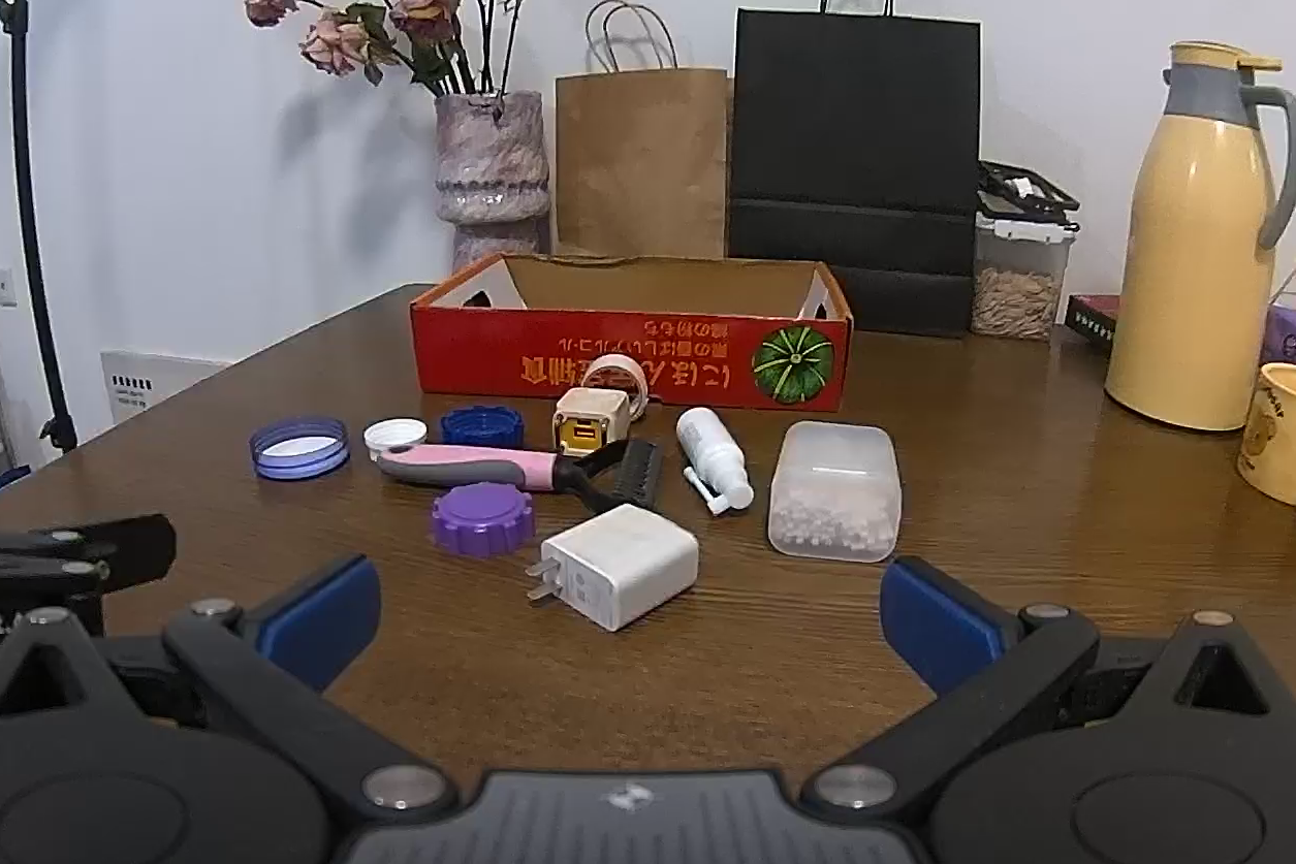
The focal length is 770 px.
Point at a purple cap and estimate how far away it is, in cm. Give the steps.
Location: (478, 517)
Edges: (432, 519), (533, 519)
Span in pixels = 533 − 432 = 101 px
Real span ≈ 5.2 cm
Distance from the camera = focal length × real span / span in pixels = 770 × 5.2 / 101 = 39.6 cm
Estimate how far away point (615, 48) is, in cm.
86.0
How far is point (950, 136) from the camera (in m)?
0.69
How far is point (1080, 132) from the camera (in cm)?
75.3
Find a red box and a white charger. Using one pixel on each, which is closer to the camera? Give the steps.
Red box: at (720, 330), depth ≈ 54.1 cm
White charger: at (628, 560), depth ≈ 32.3 cm
Comparison: 32.3 < 54.1
Answer: white charger
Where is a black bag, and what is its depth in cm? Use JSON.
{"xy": [857, 117], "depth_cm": 71.9}
